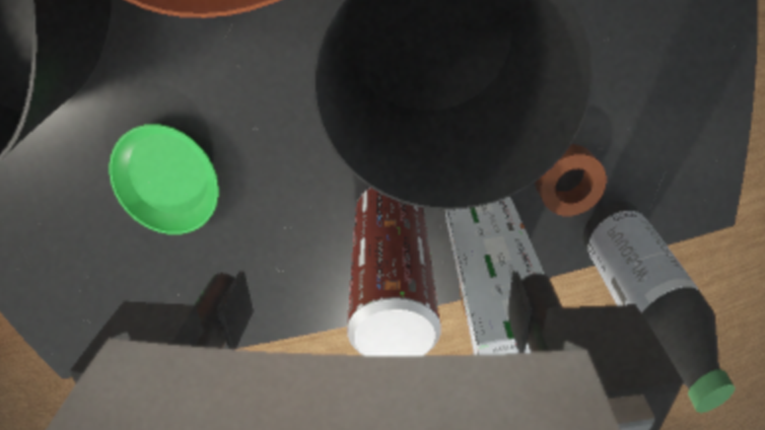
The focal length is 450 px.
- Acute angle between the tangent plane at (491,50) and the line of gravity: 90 deg
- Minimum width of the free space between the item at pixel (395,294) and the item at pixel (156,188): 10.8 centimetres
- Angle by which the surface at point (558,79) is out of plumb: 0 deg
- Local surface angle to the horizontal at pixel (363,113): 90 deg
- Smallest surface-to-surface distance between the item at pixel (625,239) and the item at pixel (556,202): 2.4 centimetres
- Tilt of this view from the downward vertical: 33 deg
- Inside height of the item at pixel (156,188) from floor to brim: 1.1 centimetres
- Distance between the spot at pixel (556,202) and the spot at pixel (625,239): 6.3 centimetres
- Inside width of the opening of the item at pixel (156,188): 9.2 centimetres
